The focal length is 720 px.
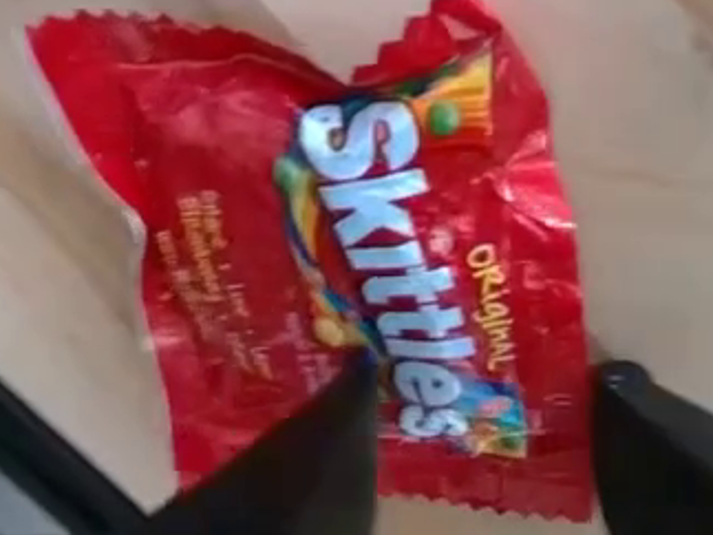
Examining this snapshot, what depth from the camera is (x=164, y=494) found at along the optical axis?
0.466ft

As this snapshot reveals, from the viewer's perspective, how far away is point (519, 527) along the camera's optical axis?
0.383ft

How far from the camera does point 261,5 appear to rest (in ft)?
0.322

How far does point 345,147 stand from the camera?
0.086m

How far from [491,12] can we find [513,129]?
0.015 m

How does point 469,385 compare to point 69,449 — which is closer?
point 469,385

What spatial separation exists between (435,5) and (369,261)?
0.033m

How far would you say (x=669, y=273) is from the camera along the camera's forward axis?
0.092 m

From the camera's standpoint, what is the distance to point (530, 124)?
87 mm

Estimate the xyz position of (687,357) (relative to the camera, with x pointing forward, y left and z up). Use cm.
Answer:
(9.6, -4.6, -1.2)

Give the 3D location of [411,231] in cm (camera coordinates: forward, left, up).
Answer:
(8.9, -0.7, 0.5)

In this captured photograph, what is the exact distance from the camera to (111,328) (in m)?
0.130

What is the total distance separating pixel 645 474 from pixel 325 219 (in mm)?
50

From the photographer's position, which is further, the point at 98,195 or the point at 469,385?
the point at 98,195

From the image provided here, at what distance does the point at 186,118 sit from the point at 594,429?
7.1 cm

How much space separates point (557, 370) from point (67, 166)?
0.083 metres

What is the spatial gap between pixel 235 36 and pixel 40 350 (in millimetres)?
76

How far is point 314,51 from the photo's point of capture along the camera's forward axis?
0.321ft

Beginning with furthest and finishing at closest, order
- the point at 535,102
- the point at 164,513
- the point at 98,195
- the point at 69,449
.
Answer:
the point at 69,449, the point at 98,195, the point at 535,102, the point at 164,513

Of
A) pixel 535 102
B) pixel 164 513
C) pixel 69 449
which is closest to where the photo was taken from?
pixel 164 513

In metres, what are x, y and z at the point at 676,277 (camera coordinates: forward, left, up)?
(0.092, -0.043, -0.001)

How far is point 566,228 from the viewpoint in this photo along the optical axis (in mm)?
91
